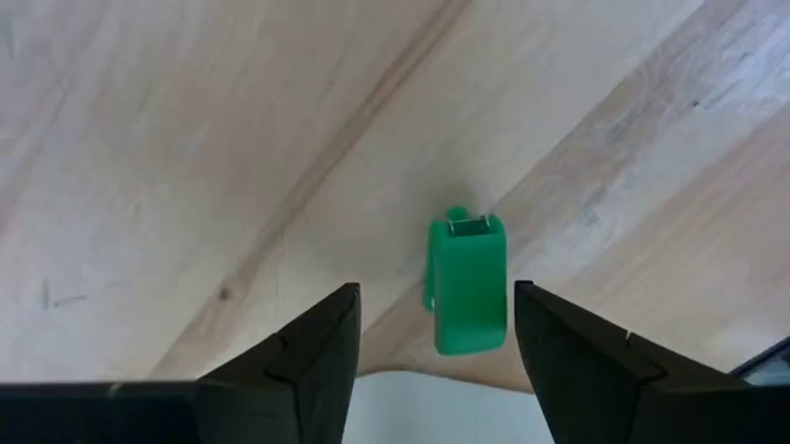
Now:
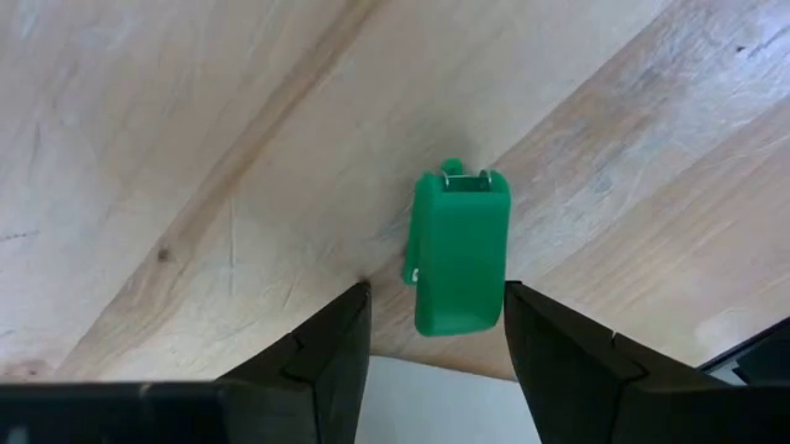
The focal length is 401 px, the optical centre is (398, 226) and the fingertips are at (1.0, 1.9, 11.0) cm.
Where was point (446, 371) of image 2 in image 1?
[467, 384]
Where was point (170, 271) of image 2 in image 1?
[229, 307]
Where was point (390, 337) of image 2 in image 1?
[414, 356]
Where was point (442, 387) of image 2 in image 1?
[463, 399]
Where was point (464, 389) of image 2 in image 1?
[485, 400]
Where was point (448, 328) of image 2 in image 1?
[465, 348]
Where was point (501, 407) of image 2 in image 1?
[519, 417]
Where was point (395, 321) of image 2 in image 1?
[417, 342]
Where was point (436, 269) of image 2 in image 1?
[447, 299]
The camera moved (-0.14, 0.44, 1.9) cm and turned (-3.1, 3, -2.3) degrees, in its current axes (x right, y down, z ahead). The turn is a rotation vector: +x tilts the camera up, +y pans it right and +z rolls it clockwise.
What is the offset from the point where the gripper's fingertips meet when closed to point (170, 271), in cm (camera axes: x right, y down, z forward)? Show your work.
Same point in image 1: (229, 307)
Lens distortion: small
Corrected for the turn = (229, 307) rotated by (3.1, -3, 2.3) degrees = (203, 279)
Disparity in x = 203 - 170 = 33 px
Pixels from centre = 203 - 398 = -195 px
Depth = (focal length · move right - pixels from centre · move ahead) / disparity = (401 · (-0.14) - (-195) · 1.9) / 33 = (-56.14 - (-370.5)) / 33 = 314.36 / 33 = 9.5 cm
Right of the camera = (x - centre x) · depth / focal length = (170 - 398) · 9.5 / 401 = -5.4 cm
Down from the camera = (y - centre y) · depth / focal length = (271 - 226) · 9.5 / 401 = 1.1 cm
Offset = (right, down, depth) - fingertips = (-5.4, 1.1, 9.5) - (1.0, 1.9, 11.0) = (-6.4, -0.8, -1.5) cm
If I closed now, would that point be between the fingertips? no
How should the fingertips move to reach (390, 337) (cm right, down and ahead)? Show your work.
Same point in image 1: (414, 356)
Lens distortion: small
Corrected for the turn = (414, 356) rotated by (3.1, -3, 2.3) degrees = (388, 332)
Disparity in y = 332 - 337 = -5 px, too small to triangulate
Estimated depth ≈ 12.9 cm
Right of the camera = (x - centre x) · depth / focal length = (390 - 398) · 12.9 / 401 = -0.3 cm
Down from the camera = (y - centre y) · depth / focal length = (337 - 226) · 12.9 / 401 = 3.6 cm
Offset = (right, down, depth) - fingertips = (-0.3, 3.6, 12.9) - (1.0, 1.9, 11.0) = (-1.3, 1.7, 1.9) cm
If I closed now, would that point be between the fingertips? no
